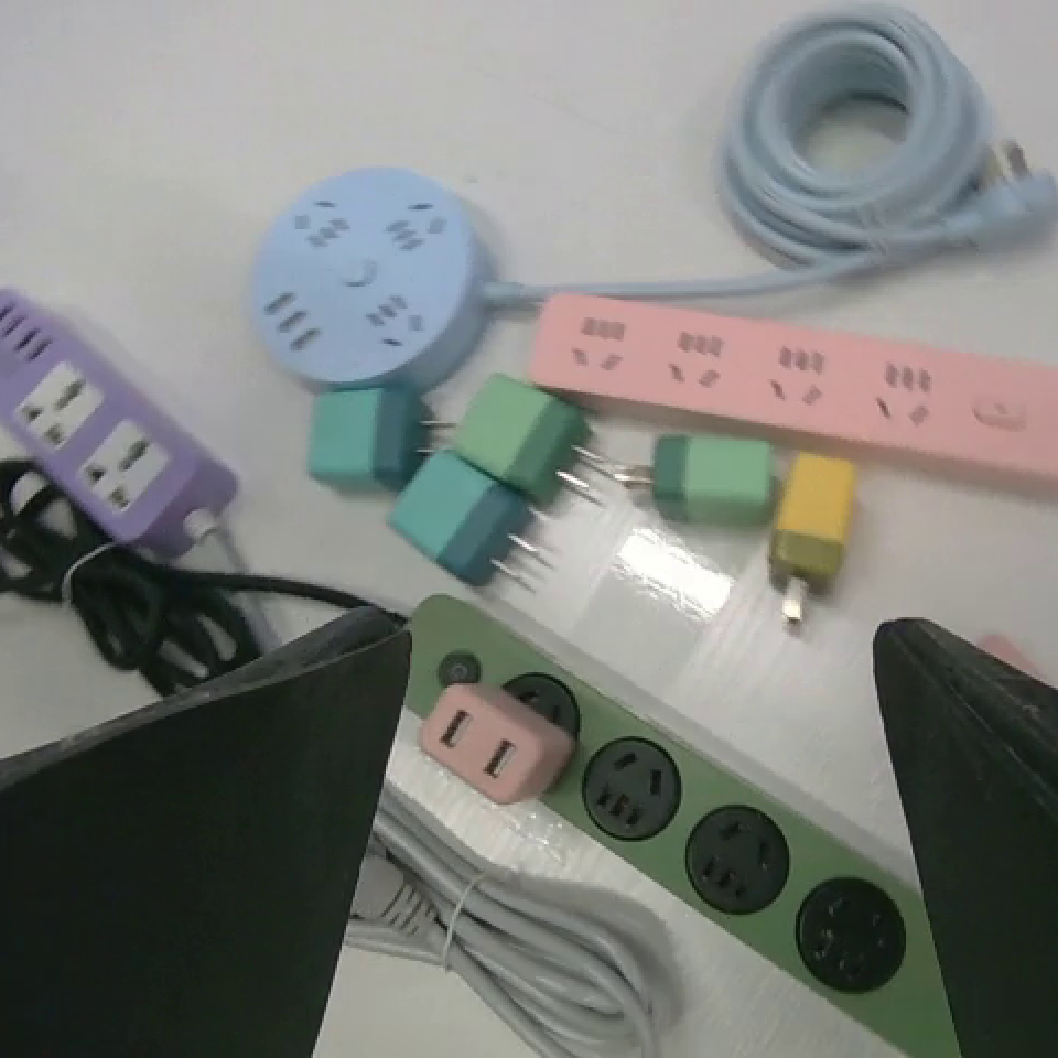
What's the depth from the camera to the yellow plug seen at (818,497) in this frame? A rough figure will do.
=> 32 cm.
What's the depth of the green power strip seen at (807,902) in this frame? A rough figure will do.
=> 29 cm.
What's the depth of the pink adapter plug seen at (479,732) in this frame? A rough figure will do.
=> 28 cm.
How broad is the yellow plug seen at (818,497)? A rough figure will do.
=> 3 cm.
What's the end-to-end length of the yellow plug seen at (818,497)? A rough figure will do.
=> 6 cm.
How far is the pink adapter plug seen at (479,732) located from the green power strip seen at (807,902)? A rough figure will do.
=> 13 cm.
